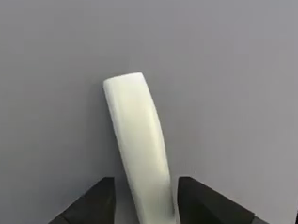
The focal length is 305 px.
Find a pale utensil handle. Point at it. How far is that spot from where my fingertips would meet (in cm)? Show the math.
Where the fingertips would meet: at (144, 189), depth ≈ 11.0 cm
Pale utensil handle: at (142, 155), depth ≈ 10.1 cm
Ahead = object depth − fingertip depth = 10.1 − 11.0 = -0.9 cm
Right of the fingertips ≈ -0.2 cm
Down from the fingertips ≈ -1.2 cm
Total distance = √(ahead² + right² + down²) = √((-0.9)² + (-0.2)² + (-1.2)²) = 1.5 cm
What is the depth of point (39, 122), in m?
0.100
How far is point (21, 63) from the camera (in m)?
0.098
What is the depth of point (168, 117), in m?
0.112
